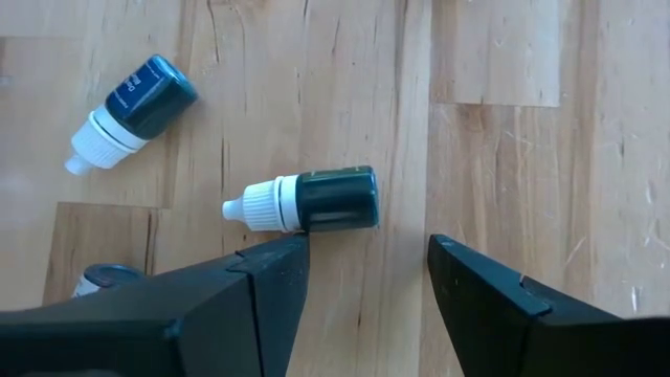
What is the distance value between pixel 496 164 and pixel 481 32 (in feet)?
0.158

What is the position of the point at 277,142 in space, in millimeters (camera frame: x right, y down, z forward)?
(-23, -17, 122)

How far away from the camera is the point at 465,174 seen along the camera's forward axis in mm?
115

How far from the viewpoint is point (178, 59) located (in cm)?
12.9

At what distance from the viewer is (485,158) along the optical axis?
0.116 metres

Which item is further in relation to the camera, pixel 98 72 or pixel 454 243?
pixel 98 72

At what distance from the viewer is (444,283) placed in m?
0.092

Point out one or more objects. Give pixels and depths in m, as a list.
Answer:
- dark bottle [309,201]: 0.103 m

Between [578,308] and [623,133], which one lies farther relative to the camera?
[623,133]

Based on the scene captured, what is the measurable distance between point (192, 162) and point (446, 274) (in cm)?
9.5

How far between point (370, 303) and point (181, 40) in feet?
0.394

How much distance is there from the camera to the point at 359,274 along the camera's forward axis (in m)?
0.114

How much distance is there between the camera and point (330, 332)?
113mm

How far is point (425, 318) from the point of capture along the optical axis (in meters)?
0.111

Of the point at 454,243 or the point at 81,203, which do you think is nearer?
the point at 454,243

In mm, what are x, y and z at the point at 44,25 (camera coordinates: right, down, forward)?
(-120, -66, 135)

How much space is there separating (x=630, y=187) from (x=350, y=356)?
0.108m

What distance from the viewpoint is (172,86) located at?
0.110 m
